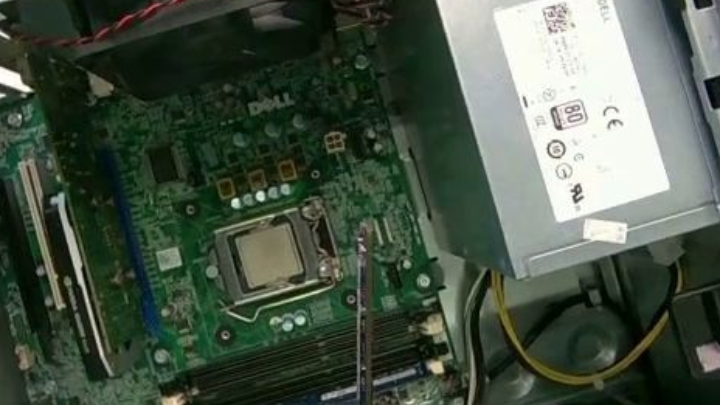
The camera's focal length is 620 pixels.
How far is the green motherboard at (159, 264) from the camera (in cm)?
35.6
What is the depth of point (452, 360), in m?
0.355
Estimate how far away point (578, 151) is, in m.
0.216
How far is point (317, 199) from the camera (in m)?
0.352
